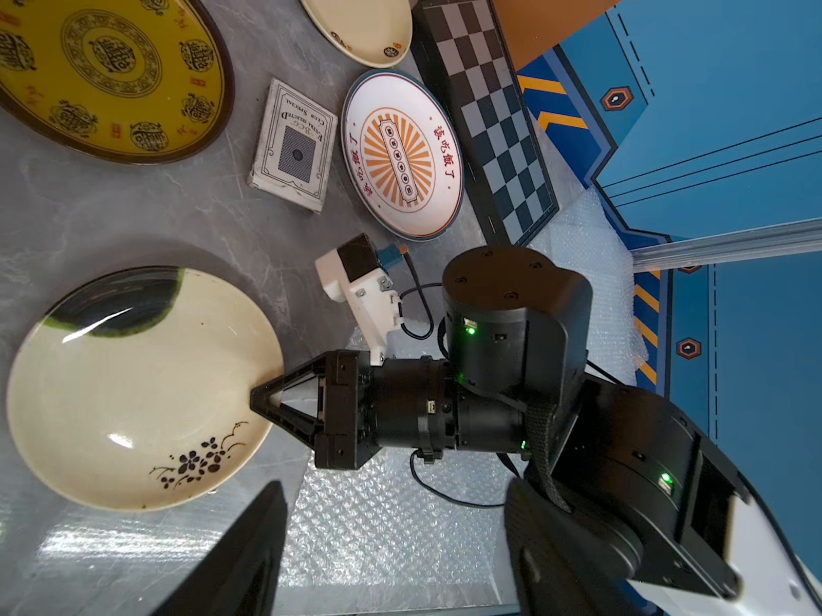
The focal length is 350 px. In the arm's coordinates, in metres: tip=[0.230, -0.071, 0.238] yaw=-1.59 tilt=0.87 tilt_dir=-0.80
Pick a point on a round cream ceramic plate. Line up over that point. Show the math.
Round cream ceramic plate: pixel (144, 360)
Spot straight below the gripper: (216, 399)
Error right in the image: about -0.047 m
Error up in the image: about 0.029 m
Image right, in the arm's axes = (cos(yaw), sin(yaw)) = (cos(-1.59), sin(-1.59)) = (-0.019, -1.000)
Image up, in the arm's axes = (-sin(yaw), cos(yaw)) = (1.000, -0.019)
Move = error right * image right + error up * image up = -0.047 * (-0.019, -1.000) + 0.029 * (1.000, -0.019) = (0.030, 0.046) m
Target = tip + move = (0.230, -0.071) + (0.030, 0.046) = (0.260, -0.025) m
Length of the move = sqrt(0.030^2 + 0.046^2) = 0.055 m
Lined up before moving (within 0.02 m)? 0.055 >= 0.02, so no
